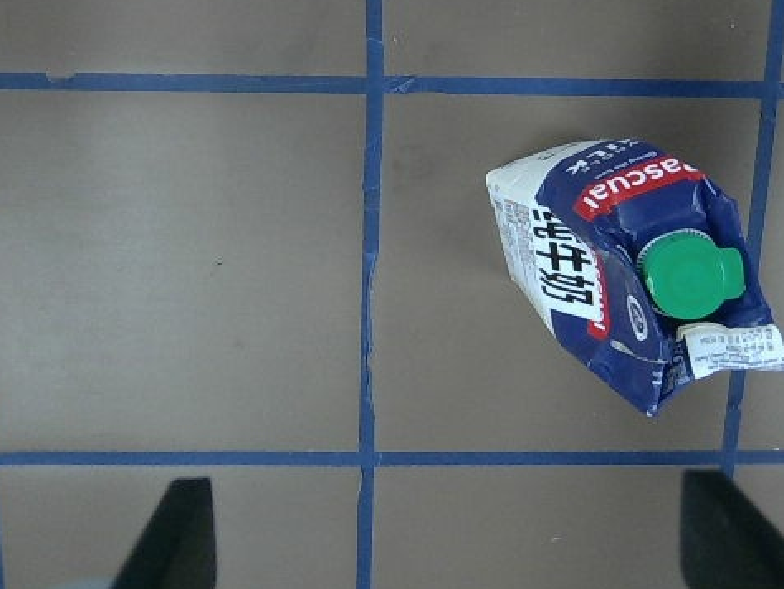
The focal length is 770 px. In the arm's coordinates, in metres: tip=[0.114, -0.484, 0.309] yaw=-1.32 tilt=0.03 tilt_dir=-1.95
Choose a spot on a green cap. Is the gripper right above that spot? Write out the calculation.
Green cap: at (692, 275)
Going straight down, the gripper lands at: (392, 241)
Offset right in the image ≈ 0.104 m
Offset up in the image ≈ 0.017 m, after correcting for the viewing angle (in raw pixels, the point is below the landing spot)
Image right, in the arm's axes = (cos(yaw), sin(yaw)) = (cos(-1.32), sin(-1.32)) = (0.248, -0.969)
Image up, in the arm's axes = (-sin(yaw), cos(yaw)) = (0.969, 0.248)
Move = offset right × image right + offset up × image up = 0.104 × (0.248, -0.969) + 0.017 × (0.969, 0.248) = (0.042, -0.097) m
Goal = tip + move = (0.114, -0.484) + (0.042, -0.097) = (0.156, -0.581) m
Length of the move = √(0.042² + (-0.097)²) = 0.106 m
Lined up (within 0.02 m)? 0.106 ≥ 0.02, so no
